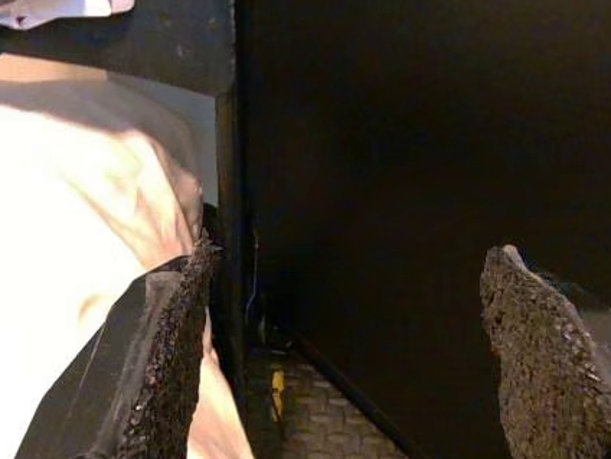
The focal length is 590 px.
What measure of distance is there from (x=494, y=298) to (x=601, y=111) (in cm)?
29.9

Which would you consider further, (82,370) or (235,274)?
(235,274)

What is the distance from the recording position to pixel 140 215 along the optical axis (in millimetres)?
387

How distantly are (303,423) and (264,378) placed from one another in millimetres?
96

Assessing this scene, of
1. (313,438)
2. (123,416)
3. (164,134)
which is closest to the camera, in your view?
(123,416)

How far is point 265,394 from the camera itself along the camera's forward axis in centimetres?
94.6

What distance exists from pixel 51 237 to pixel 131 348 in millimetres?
279

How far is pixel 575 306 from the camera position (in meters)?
0.084

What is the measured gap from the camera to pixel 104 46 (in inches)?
14.96

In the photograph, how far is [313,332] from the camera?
85.4 cm

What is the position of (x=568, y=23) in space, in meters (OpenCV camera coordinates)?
(0.155, -0.121, 0.340)

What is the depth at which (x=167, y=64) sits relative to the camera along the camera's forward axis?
1.269 feet

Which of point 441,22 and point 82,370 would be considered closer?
point 82,370

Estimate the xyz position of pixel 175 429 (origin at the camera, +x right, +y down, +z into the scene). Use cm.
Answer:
(-1.9, 2.9, 8.5)

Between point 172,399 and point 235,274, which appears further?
point 235,274

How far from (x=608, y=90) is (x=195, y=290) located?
12.96 inches

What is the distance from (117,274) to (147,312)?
0.833 feet

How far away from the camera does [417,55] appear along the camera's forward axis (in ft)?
1.415

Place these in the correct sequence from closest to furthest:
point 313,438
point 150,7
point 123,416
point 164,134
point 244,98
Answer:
1. point 123,416
2. point 150,7
3. point 244,98
4. point 164,134
5. point 313,438

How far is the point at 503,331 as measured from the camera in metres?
0.103

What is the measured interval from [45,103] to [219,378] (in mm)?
257

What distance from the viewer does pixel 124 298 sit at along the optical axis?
0.088m

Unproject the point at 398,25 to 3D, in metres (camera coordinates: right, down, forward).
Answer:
(0.070, -0.153, 0.430)
